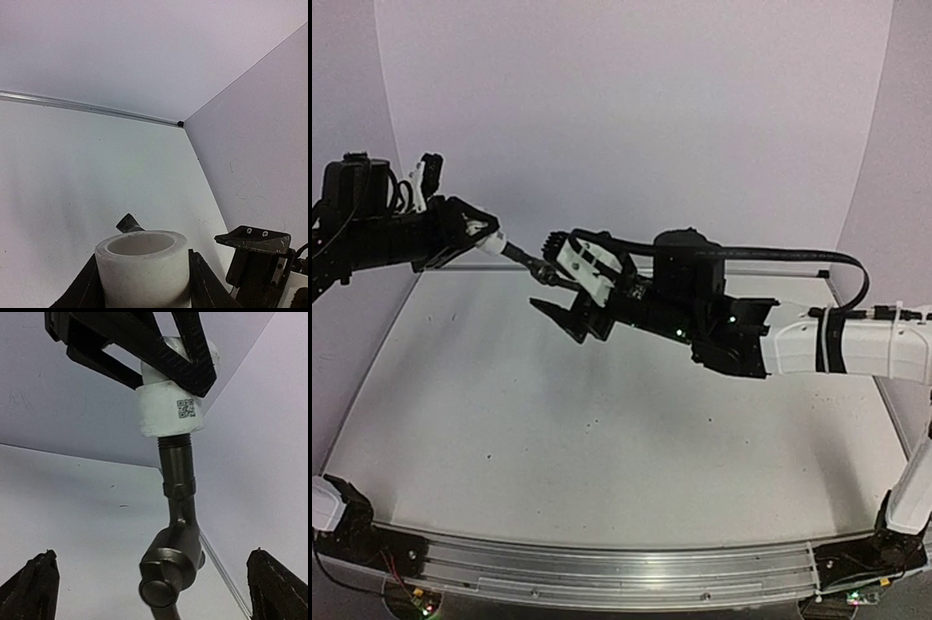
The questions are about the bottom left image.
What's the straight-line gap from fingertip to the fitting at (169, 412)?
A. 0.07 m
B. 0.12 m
A.
